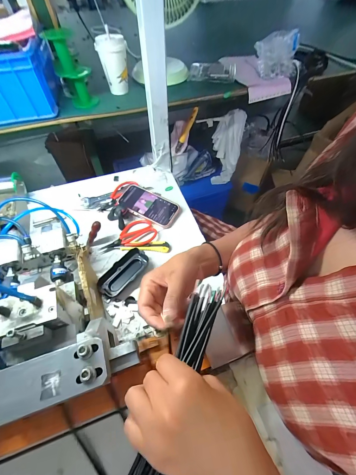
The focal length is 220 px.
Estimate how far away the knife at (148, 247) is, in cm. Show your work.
Edges: (118, 247), (170, 247)
Actual size across the view: about 11.8 cm
Size in pixels = 170 - 118 = 52 px
Depth = focal length * actual size / size in pixels = 220 * 11.8 / 52 = 49.9 cm
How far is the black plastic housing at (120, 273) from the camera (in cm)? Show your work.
Edges: (143, 252), (101, 294)
Actual size across the view: about 12.2 cm
Size in pixels = sqrt((143 - 101)^2 + (294 - 252)^2) = 59 px
Depth = focal length * actual size / size in pixels = 220 * 12.2 / 59 = 45.5 cm
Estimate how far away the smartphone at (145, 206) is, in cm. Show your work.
Edges: (122, 194), (175, 219)
Actual size across the view: about 15.1 cm
Size in pixels = sqrt((175 - 122)^2 + (219 - 194)^2) = 59 px
Depth = focal length * actual size / size in pixels = 220 * 15.1 / 59 = 56.3 cm
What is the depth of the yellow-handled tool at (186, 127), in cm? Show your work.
Edges: (197, 106), (176, 153)
Actual size across the view: about 19.8 cm
Size in pixels = sqrt((197 - 176)^2 + (153 - 106)^2) = 51 px
Depth = focal length * actual size / size in pixels = 220 * 19.8 / 51 = 85.4 cm
